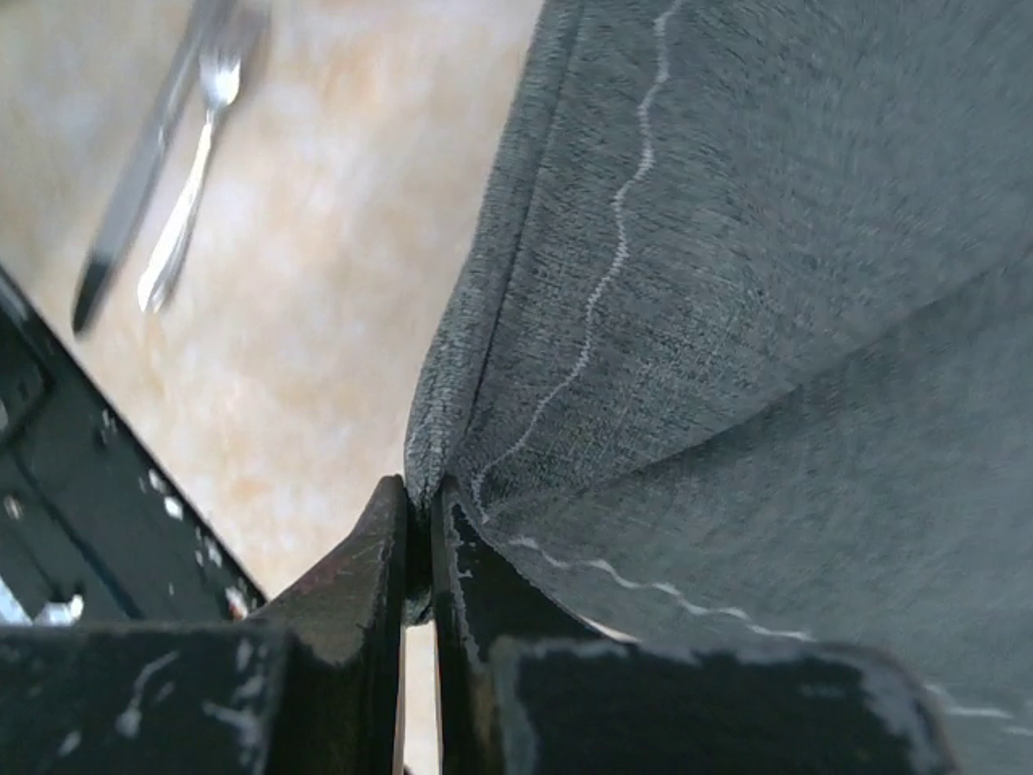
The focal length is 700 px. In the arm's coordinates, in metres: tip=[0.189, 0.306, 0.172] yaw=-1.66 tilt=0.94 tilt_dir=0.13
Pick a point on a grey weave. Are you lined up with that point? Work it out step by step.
Grey weave: at (772, 396)
Spot straight below the gripper: (539, 452)
Error right in the image ≈ 0.085 m
Error up in the image ≈ 0.023 m
Image right, in the arm's axes = (cos(yaw), sin(yaw)) = (cos(-1.66), sin(-1.66)) = (-0.089, -0.996)
Image up, in the arm's axes = (-sin(yaw), cos(yaw)) = (0.996, -0.089)
Move = error right * image right + error up * image up = 0.085 * (-0.089, -0.996) + 0.023 * (0.996, -0.089) = (0.015, -0.087) m
Target = tip + move = (0.189, 0.306) + (0.015, -0.087) = (0.204, 0.219) m
Length of the move = sqrt(0.015^2 + (-0.087)^2) = 0.088 m
Lined up (within 0.02 m)? 0.088 >= 0.02, so no
